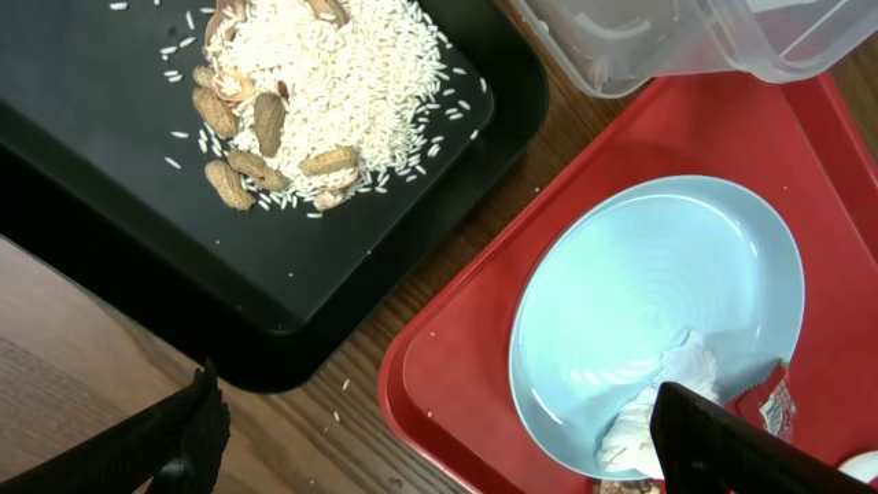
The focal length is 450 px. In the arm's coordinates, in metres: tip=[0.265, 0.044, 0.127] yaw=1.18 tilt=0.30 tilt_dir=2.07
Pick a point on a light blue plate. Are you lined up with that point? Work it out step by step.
Light blue plate: at (675, 262)
Spot straight below the gripper: (391, 272)
Gap right in the picture ~ 0.168 m
Gap up in the picture ~ -0.011 m (measured in the arm's xy plane; from this camera angle, the point appears above the landing spot)
Picture right, in the arm's axes = (cos(yaw), sin(yaw)) = (cos(1.18), sin(1.18)) = (0.381, 0.925)
Picture up, in the arm's axes = (-sin(yaw), cos(yaw)) = (-0.925, 0.381)
Move = gap right * picture right + gap up * picture up = 0.168 * (0.381, 0.925) + (-0.011) * (-0.925, 0.381) = (0.074, 0.151) m
New position = tip + move = (0.265, 0.044) + (0.074, 0.151) = (0.339, 0.195) m
Length of the move = sqrt(0.074**2 + 0.151**2) = 0.168 m
Lined up (within 0.02 m)? 0.168 >= 0.02, so no
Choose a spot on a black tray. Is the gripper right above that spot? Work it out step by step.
Black tray: at (120, 218)
Spot straight below the gripper: (391, 272)
Gap right in the picture ~ -0.120 m
Gap up in the picture ~ 0.021 m
Picture right, in the arm's axes = (cos(yaw), sin(yaw)) = (cos(1.18), sin(1.18)) = (0.381, 0.925)
Picture up, in the arm's axes = (-sin(yaw), cos(yaw)) = (-0.925, 0.381)
Move = gap right * picture right + gap up * picture up = -0.120 * (0.381, 0.925) + 0.021 * (-0.925, 0.381) = (-0.065, -0.103) m
New position = tip + move = (0.265, 0.044) + (-0.065, -0.103) = (0.200, -0.059) m
Length of the move = sqrt((-0.065)**2 + (-0.103)**2) = 0.122 m
Lined up (within 0.02 m)? 0.122 >= 0.02, so no
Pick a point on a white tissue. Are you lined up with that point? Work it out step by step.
White tissue: at (626, 453)
Spot straight below the gripper: (391, 272)
Gap right in the picture ~ 0.134 m
Gap up in the picture ~ -0.119 m
Picture right, in the arm's axes = (cos(yaw), sin(yaw)) = (cos(1.18), sin(1.18)) = (0.381, 0.925)
Picture up, in the arm's axes = (-sin(yaw), cos(yaw)) = (-0.925, 0.381)
Move = gap right * picture right + gap up * picture up = 0.134 * (0.381, 0.925) + (-0.119) * (-0.925, 0.381) = (0.161, 0.079) m
New position = tip + move = (0.265, 0.044) + (0.161, 0.079) = (0.426, 0.123) m
Length of the move = sqrt(0.161**2 + 0.079**2) = 0.179 m
Lined up (within 0.02 m)? 0.179 >= 0.02, so no
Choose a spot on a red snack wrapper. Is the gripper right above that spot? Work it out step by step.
Red snack wrapper: at (763, 405)
Spot straight below the gripper: (391, 272)
Gap right in the picture ~ 0.216 m
Gap up in the picture ~ -0.092 m
Picture right, in the arm's axes = (cos(yaw), sin(yaw)) = (cos(1.18), sin(1.18)) = (0.381, 0.925)
Picture up, in the arm's axes = (-sin(yaw), cos(yaw)) = (-0.925, 0.381)
Move = gap right * picture right + gap up * picture up = 0.216 * (0.381, 0.925) + (-0.092) * (-0.925, 0.381) = (0.167, 0.165) m
New position = tip + move = (0.265, 0.044) + (0.167, 0.165) = (0.432, 0.209) m
Length of the move = sqrt(0.167**2 + 0.165**2) = 0.235 m
Lined up (within 0.02 m)? 0.235 >= 0.02, so no
